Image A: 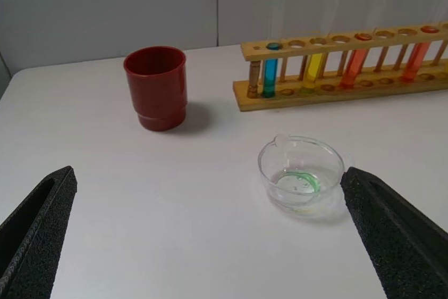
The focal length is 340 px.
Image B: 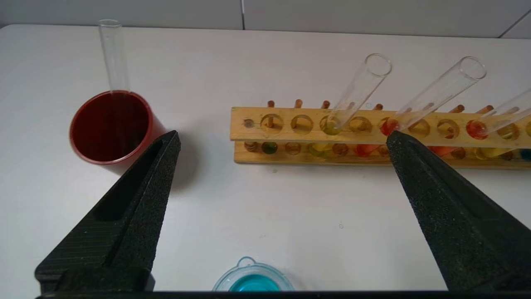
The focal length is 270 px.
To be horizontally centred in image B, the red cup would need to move right.
